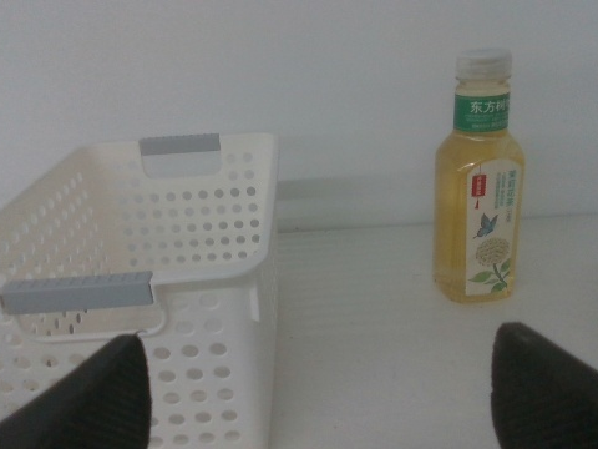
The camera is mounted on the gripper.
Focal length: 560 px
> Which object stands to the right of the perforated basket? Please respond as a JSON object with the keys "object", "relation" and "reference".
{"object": "bottle", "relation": "to the right of", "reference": "perforated basket"}
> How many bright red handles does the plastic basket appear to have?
The visible handles on the basket are grey, not bright red, and there are two of them.
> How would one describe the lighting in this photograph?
Dim and soft
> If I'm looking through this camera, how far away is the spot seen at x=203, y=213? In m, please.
0.527 meters
